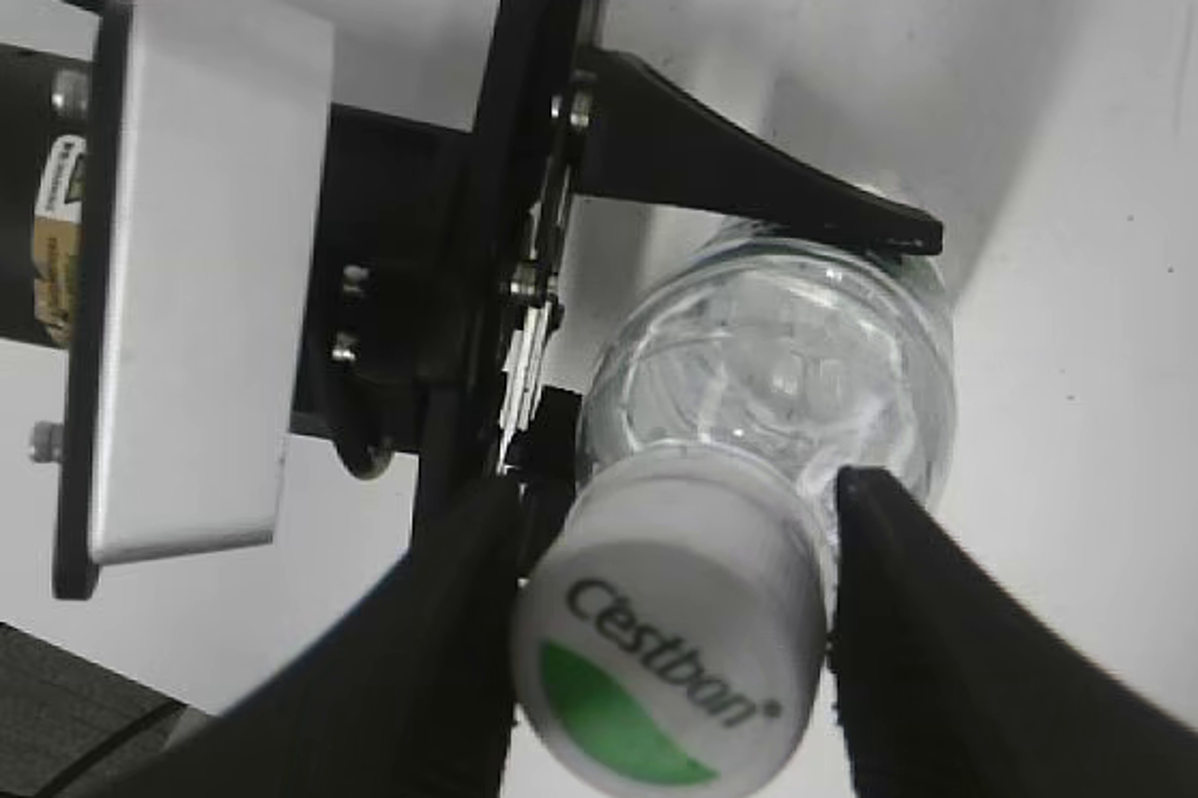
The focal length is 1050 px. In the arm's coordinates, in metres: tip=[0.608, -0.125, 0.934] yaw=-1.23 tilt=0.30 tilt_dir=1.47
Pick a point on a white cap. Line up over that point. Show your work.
White cap: pixel (670, 621)
Going straight down, the gripper lands at: (682, 556)
Offset right in the image ≈ 0.004 m
Offset up in the image ≈ 0.004 m
Image right, in the arm's axes = (cos(yaw), sin(yaw)) = (cos(-1.23), sin(-1.23)) = (0.334, -0.942)
Image up, in the arm's axes = (-sin(yaw), cos(yaw)) = (0.942, 0.334)
Move = offset right × image right + offset up × image up = 0.004 × (0.334, -0.942) + 0.004 × (0.942, 0.334) = (0.005, -0.002) m
New position = tip + move = (0.608, -0.125) + (0.005, -0.002) = (0.613, -0.127) m
Length of the move = √(0.005² + (-0.002)²) = 0.005 m
Already lined up (within 0.02 m)? 0.005 < 0.02, so yes
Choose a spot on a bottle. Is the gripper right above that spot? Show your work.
Bottle: pixel (784, 363)
Going straight down, the gripper lands at: (682, 556)
Offset right in the image ≈ 0.005 m
Offset up in the image ≈ 0.010 m
Image right, in the arm's axes = (cos(yaw), sin(yaw)) = (cos(-1.23), sin(-1.23)) = (0.334, -0.942)
Image up, in the arm's axes = (-sin(yaw), cos(yaw)) = (0.942, 0.334)
Move = offset right × image right + offset up × image up = 0.005 × (0.334, -0.942) + 0.010 × (0.942, 0.334) = (0.011, -0.001) m
New position = tip + move = (0.608, -0.125) + (0.011, -0.001) = (0.619, -0.126) m
Length of the move = √(0.011² + (-0.001)²) = 0.011 m
Lined up (within 0.02 m)? 0.011 < 0.02, so yes
